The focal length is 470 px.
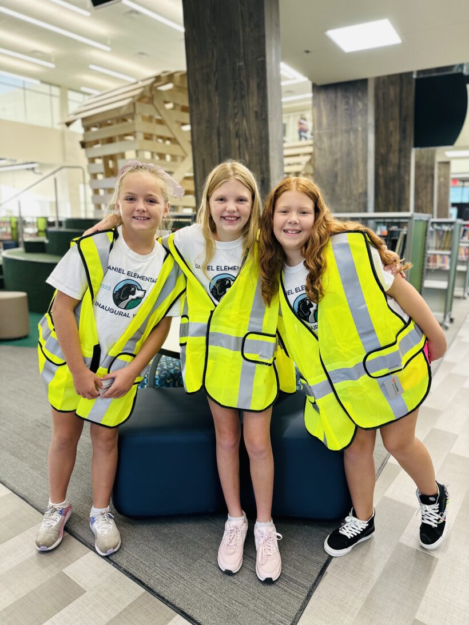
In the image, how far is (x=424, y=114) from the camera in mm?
7984

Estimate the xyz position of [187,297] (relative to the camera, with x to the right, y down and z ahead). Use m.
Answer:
(-0.17, -0.05, 1.69)

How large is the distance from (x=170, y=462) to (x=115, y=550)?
1.22ft

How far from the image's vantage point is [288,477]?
6.13 feet

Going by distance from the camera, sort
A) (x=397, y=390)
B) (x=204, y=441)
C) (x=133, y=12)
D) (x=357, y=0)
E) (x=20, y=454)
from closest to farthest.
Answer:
(x=397, y=390), (x=204, y=441), (x=20, y=454), (x=357, y=0), (x=133, y=12)

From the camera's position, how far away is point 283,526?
75.5 inches

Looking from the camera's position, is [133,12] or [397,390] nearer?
[397,390]

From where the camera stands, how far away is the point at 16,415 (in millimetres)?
3064

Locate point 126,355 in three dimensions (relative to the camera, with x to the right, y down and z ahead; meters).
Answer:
(-0.39, 0.16, 1.70)

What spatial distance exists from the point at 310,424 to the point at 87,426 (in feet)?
5.56

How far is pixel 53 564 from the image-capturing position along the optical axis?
1.72 meters

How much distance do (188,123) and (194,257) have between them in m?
5.11

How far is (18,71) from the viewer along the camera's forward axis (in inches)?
479

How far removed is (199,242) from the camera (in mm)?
1641

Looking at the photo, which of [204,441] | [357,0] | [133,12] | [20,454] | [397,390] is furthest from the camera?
[133,12]

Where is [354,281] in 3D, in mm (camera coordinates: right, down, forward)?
(377, -97, 1464)

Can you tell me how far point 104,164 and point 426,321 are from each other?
5.69 meters

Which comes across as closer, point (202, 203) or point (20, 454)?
point (202, 203)

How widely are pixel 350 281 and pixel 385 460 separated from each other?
138 centimetres

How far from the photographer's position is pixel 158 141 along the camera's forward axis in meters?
5.83

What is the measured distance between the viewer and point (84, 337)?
1654 mm

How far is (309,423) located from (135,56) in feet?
36.4

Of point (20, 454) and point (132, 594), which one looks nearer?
point (132, 594)
